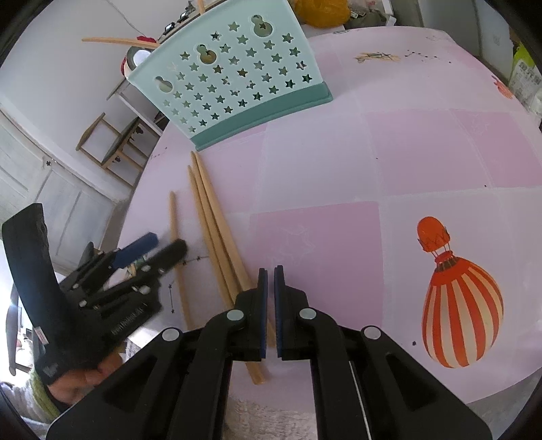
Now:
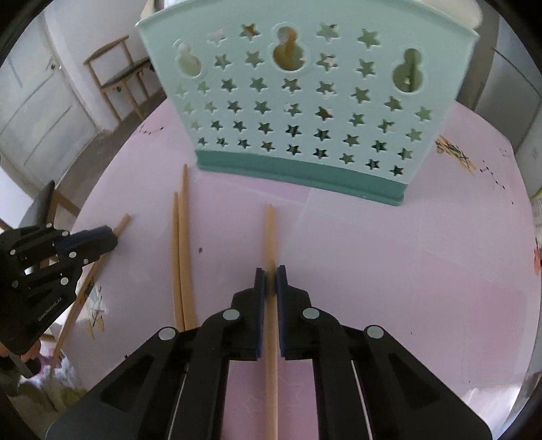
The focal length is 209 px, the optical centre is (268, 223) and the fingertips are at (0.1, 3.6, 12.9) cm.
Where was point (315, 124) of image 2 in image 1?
[242, 81]
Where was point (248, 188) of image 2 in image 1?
[230, 142]
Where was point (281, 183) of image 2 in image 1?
[249, 130]
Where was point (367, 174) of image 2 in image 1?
[292, 92]
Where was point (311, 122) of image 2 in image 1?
[239, 81]
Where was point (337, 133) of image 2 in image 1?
[256, 79]
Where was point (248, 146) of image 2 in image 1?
[218, 116]
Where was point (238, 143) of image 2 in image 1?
[212, 118]
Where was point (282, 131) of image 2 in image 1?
[230, 95]
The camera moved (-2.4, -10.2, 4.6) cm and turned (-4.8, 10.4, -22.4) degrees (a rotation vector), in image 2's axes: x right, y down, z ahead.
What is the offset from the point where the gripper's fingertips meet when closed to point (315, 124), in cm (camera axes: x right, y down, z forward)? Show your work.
Same point in image 1: (242, 81)
Lens distortion: too large to triangulate
Estimated depth ~ 11.1 cm
Right of the camera ~ 2.8 cm
Down from the camera ~ -5.8 cm
Offset = (right, down, depth) - fingertips = (2.8, -5.8, 11.1) - (0.1, 3.6, 12.9) = (2.7, -9.4, -1.8) cm
If I closed now, would that point be between the fingertips? no
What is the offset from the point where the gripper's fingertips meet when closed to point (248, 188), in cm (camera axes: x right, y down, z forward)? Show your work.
Same point in image 1: (230, 142)
Lens distortion: too large to triangulate
Estimated depth ~ 16.4 cm
Right of the camera = (x - centre x) * depth / focal length = (248 - 268) * 16.4 / 209 = -1.6 cm
Down from the camera = (y - centre y) * depth / focal length = (188 - 223) * 16.4 / 209 = -2.7 cm
Offset = (right, down, depth) - fingertips = (-1.6, -2.7, 16.4) - (0.1, 3.6, 12.9) = (-1.7, -6.3, 3.5) cm
If I closed now, would that point be between the fingertips? no
